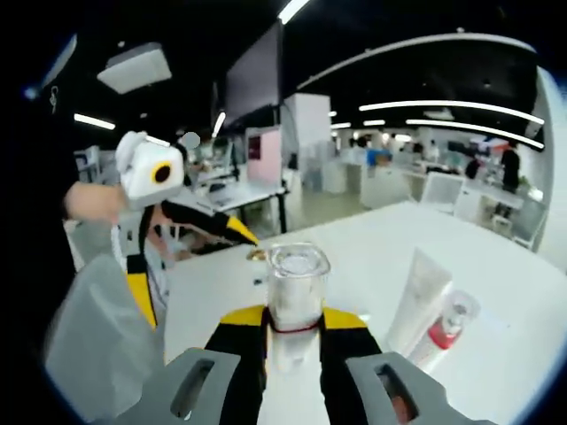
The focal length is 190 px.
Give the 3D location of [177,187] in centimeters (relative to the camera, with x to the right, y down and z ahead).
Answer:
(-14.3, -4.1, 19.4)

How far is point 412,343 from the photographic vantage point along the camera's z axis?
15.9 cm

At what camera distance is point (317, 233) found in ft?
2.142

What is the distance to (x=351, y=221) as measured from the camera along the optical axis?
735mm

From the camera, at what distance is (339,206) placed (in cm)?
326.8

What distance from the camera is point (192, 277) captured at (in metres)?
0.438

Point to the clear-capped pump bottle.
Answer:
[295,296]

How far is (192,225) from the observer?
0.745 ft

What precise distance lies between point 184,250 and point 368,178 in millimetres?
2676

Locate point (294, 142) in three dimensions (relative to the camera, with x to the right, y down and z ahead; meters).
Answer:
(-0.020, -2.000, 4.460)

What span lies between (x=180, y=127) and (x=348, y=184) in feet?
14.833

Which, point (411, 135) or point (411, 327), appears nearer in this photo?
point (411, 327)

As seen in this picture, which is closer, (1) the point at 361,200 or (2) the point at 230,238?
(2) the point at 230,238

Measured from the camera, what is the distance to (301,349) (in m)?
0.099

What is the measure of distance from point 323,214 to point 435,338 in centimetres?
287.2

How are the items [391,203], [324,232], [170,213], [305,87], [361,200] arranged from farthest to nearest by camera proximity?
[305,87] → [361,200] → [391,203] → [324,232] → [170,213]

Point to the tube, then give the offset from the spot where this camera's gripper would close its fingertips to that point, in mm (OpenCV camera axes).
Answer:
[419,296], offset (123, 26, 32)

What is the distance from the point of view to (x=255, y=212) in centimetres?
247.5

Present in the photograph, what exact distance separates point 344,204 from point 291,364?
3366 millimetres
